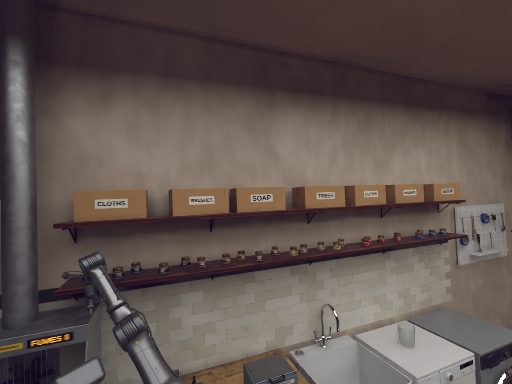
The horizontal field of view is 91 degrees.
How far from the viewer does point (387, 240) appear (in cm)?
223.4

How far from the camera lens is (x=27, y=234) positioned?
1199mm

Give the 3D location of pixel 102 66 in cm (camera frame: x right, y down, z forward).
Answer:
(-94.5, -77.2, 154.7)

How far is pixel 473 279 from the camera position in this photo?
2760 millimetres

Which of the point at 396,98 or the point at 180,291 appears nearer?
the point at 180,291

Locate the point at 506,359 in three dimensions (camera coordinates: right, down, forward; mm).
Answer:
(1933, 1292, 1939)

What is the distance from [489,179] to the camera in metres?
2.936

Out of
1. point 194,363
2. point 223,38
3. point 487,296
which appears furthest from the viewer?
point 487,296

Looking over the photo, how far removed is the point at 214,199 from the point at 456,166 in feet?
8.941

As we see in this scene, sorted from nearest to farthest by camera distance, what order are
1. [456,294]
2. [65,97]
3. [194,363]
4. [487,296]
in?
1. [65,97]
2. [194,363]
3. [456,294]
4. [487,296]

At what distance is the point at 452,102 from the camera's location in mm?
2747

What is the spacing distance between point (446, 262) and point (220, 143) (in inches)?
102.79

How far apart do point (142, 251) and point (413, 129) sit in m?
2.664

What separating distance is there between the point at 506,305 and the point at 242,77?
3.911m

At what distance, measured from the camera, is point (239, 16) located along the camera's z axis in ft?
5.258

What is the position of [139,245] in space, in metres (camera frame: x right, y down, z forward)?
(-0.733, 0.337, 1.582)

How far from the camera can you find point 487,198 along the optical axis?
290.8 centimetres

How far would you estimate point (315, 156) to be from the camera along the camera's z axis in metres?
2.081

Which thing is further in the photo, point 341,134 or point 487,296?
point 487,296

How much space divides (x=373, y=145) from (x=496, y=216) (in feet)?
6.393

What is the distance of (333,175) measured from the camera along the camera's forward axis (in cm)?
213.9

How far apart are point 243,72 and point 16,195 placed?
1542mm

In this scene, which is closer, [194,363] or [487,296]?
[194,363]
